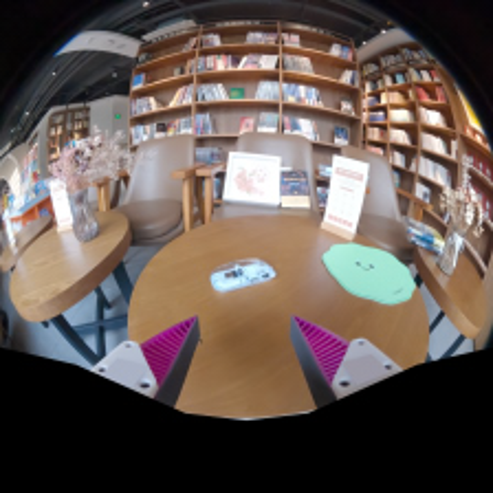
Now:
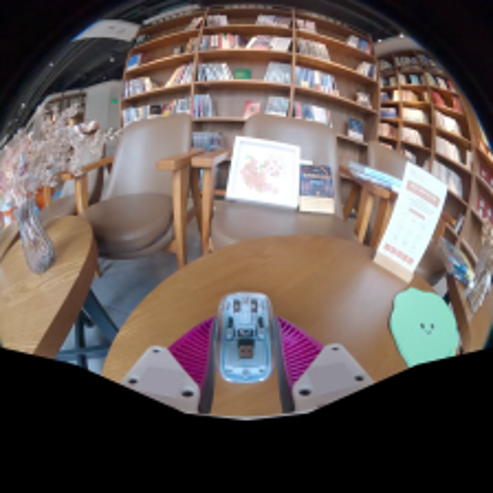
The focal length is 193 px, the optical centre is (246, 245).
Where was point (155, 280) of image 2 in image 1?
hidden
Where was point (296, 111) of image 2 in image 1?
[285, 124]
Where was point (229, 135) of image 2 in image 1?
[227, 149]
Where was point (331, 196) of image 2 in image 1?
[306, 194]
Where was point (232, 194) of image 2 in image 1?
[227, 197]
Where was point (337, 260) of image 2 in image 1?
[291, 226]
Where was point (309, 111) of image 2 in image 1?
[296, 123]
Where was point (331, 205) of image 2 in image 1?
[307, 201]
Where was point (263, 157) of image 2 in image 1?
[251, 167]
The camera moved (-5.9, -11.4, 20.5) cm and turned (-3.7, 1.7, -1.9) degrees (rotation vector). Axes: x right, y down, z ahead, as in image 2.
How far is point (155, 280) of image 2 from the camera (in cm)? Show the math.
In image 1: hidden, so can't triangulate
Estimated depth ≈ 95.5 cm
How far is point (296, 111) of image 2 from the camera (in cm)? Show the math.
In image 1: (285, 124)
Lens distortion: too large to triangulate
Estimated depth ≈ 132.4 cm
